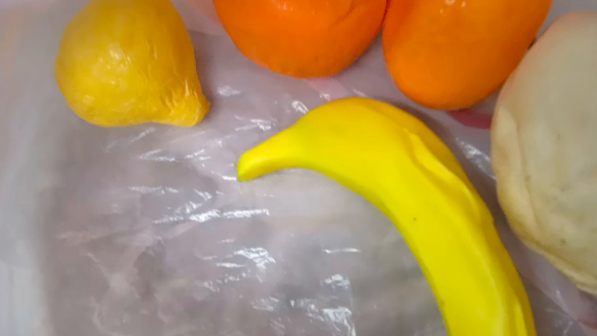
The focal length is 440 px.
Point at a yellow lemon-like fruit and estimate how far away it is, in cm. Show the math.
Location: (127, 76)
Edge pixels: (58, 55), (193, 54)
Apparent size = sqrt((193 - 58)^2 + (55 - 54)^2) = 135 px
True size ≈ 5.0 cm
Distance from the camera = focal length * true size / apparent size = 440 * 5.0 / 135 = 16.3 cm
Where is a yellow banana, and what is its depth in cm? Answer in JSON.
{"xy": [358, 139], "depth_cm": 14.8}
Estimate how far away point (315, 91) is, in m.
0.190
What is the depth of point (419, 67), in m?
0.152
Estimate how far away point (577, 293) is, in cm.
15.1
